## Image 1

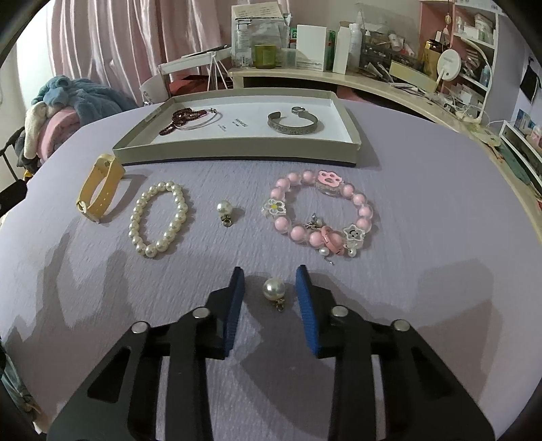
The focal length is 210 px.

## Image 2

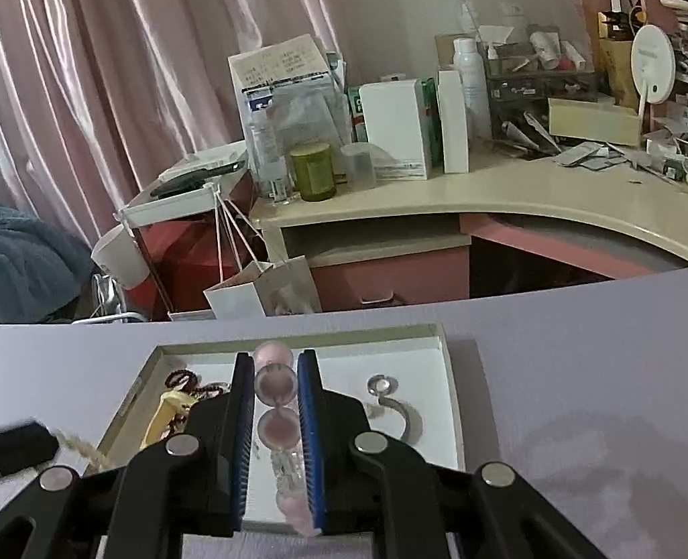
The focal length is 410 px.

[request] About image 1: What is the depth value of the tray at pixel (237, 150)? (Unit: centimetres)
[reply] about 20.0 cm
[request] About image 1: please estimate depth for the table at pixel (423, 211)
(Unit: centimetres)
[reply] about 16.3 cm
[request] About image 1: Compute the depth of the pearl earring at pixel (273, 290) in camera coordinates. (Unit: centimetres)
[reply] about 11.9 cm
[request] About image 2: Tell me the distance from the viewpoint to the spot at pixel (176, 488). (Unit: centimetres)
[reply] about 6.3 cm
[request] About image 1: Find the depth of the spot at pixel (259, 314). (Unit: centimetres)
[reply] about 11.5 cm
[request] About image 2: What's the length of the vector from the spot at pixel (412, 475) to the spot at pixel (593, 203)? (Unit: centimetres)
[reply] about 68.0 cm
